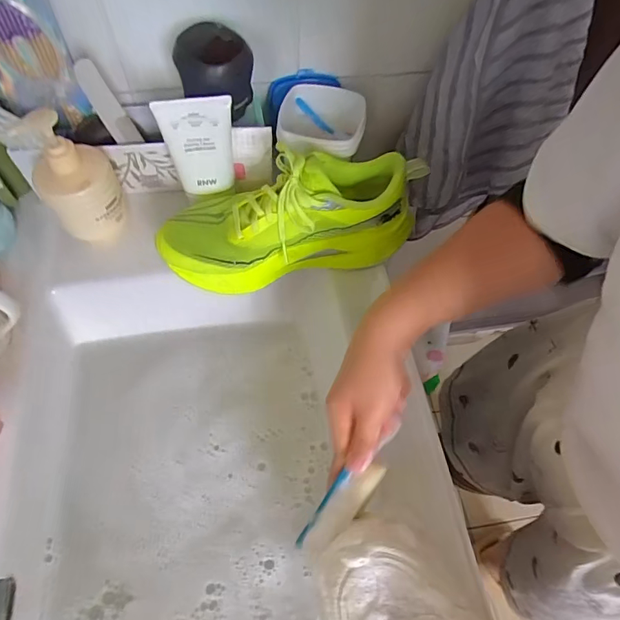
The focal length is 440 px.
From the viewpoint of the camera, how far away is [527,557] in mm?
508

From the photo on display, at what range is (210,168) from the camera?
480mm

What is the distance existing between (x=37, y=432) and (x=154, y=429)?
4.40 inches

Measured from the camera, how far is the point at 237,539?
43.6 cm

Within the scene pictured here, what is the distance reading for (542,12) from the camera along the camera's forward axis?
46.4cm

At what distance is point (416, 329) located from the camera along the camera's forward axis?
355 millimetres

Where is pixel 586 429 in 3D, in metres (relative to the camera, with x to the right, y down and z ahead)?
(0.186, 0.080, 0.296)

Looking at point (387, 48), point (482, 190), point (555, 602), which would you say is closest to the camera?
point (555, 602)

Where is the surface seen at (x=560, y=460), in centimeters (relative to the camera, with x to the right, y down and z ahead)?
(21.5, 12.9, 37.7)

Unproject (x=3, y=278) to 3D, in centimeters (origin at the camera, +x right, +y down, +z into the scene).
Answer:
(-33.6, -3.4, 48.2)

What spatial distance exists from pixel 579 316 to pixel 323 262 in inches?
10.65

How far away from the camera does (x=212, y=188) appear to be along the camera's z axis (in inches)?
19.63

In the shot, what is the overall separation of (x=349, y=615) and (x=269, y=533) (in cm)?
15.7

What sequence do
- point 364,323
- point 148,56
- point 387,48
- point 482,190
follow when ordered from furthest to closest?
point 387,48, point 482,190, point 148,56, point 364,323

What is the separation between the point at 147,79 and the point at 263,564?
1.811 feet

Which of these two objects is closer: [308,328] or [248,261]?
[248,261]

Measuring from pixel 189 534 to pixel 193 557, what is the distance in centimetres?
2.1

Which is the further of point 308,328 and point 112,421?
point 308,328

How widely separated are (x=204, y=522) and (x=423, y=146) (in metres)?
0.546

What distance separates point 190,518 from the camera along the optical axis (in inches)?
17.52

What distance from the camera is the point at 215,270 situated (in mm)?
454

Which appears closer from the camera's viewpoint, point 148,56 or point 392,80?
point 148,56

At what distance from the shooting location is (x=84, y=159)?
449mm
